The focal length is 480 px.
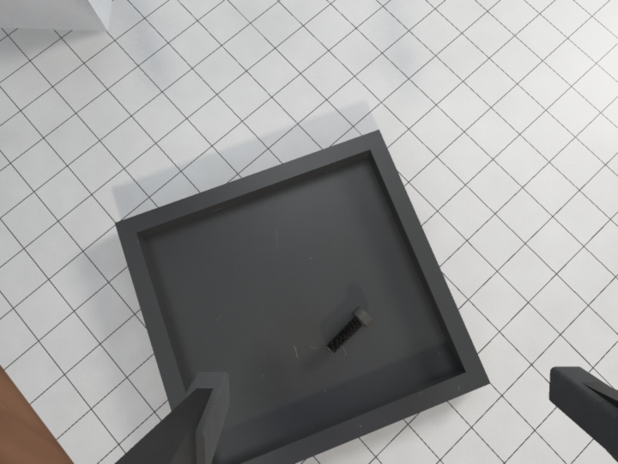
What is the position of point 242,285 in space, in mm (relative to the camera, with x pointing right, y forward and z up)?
(-29, 214, -24)

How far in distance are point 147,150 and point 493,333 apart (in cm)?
18.0

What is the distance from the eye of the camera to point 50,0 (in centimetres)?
22.3

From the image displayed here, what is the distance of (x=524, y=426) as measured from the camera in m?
0.205

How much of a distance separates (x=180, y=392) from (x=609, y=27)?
27.1 cm

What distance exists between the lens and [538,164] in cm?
23.1

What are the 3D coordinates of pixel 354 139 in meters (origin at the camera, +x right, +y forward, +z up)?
(0.021, 0.219, 0.042)

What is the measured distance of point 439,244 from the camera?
22.2cm

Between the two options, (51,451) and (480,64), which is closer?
(51,451)

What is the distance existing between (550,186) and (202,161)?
165 mm

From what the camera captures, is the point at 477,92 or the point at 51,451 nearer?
the point at 51,451

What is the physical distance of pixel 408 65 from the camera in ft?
0.793

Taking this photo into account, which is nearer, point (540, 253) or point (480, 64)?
point (540, 253)

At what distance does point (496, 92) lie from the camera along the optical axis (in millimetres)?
239

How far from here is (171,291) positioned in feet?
0.700

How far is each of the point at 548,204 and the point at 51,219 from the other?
0.231 metres

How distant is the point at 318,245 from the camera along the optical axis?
8.60 inches

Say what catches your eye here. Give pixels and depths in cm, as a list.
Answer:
- bolt [350,329]: 20.4 cm
- tray [288,296]: 21.3 cm
